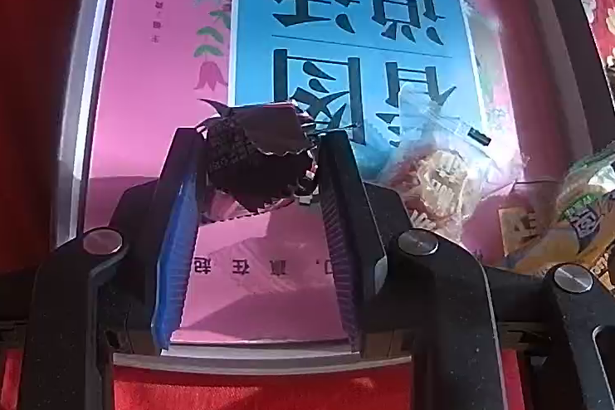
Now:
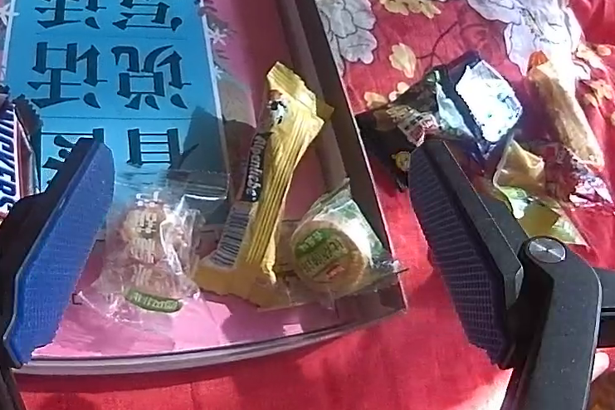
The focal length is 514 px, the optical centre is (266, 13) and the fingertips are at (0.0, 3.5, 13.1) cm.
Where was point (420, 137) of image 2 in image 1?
out of view
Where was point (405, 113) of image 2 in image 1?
out of view
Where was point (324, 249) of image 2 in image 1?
[591, 216]
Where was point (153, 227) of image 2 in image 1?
[457, 175]
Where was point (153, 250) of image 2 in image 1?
[449, 202]
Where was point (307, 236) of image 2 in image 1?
[576, 201]
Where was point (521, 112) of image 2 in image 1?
out of view
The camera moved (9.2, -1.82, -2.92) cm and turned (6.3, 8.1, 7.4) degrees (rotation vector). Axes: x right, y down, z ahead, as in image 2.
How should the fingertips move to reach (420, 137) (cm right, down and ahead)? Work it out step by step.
Match in image 1: out of view, so can't triangulate
Depth ≈ 26.5 cm
Right of the camera ≈ 8.4 cm
Down from the camera ≈ 6.8 cm
From the fingertips = (right, down, depth) - fingertips = (8.4, 6.8, 26.5) - (0.0, 3.5, 13.1) = (8.4, 3.3, 13.4) cm
Between the fingers? no
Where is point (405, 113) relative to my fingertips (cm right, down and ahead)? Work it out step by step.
Match in image 1: out of view, so can't triangulate
Depth ≈ 27.7 cm
Right of the camera ≈ 7.8 cm
Down from the camera ≈ 5.6 cm
From the fingertips = (right, down, depth) - fingertips = (7.8, 5.6, 27.7) - (0.0, 3.5, 13.1) = (7.8, 2.1, 14.6) cm
Between the fingers? no
